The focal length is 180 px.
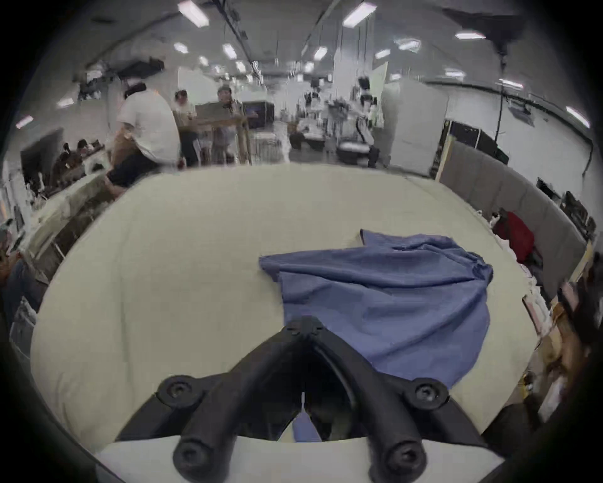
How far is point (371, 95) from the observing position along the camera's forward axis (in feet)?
6.412

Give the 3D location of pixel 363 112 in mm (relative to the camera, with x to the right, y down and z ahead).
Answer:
(936, -1951, 2138)

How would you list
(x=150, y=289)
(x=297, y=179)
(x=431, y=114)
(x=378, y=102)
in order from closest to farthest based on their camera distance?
(x=150, y=289), (x=297, y=179), (x=431, y=114), (x=378, y=102)

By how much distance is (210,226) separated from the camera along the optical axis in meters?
0.429

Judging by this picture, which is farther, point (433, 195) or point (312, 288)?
point (433, 195)

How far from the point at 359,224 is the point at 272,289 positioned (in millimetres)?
305

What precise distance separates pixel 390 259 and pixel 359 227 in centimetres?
14.5

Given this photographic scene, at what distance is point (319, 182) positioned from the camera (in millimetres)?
695

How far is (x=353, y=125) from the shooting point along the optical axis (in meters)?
2.880

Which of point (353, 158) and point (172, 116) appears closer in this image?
point (172, 116)

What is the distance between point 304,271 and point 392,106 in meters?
3.530

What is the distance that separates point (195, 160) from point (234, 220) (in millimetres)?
2245

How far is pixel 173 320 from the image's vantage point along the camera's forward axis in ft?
0.745

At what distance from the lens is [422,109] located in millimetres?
2003

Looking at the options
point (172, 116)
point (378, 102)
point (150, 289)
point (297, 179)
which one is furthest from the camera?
point (378, 102)

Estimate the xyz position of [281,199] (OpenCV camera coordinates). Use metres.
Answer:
(-0.066, -0.135, 0.558)

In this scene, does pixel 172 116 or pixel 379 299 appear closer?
pixel 379 299

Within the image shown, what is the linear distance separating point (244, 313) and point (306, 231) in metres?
0.247

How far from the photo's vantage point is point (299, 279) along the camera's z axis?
0.297m

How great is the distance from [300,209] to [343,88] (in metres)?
5.818

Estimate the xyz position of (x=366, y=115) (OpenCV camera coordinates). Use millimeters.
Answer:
(993, -1930, 2182)

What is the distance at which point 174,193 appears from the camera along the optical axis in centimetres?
58.5

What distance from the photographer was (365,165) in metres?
2.686
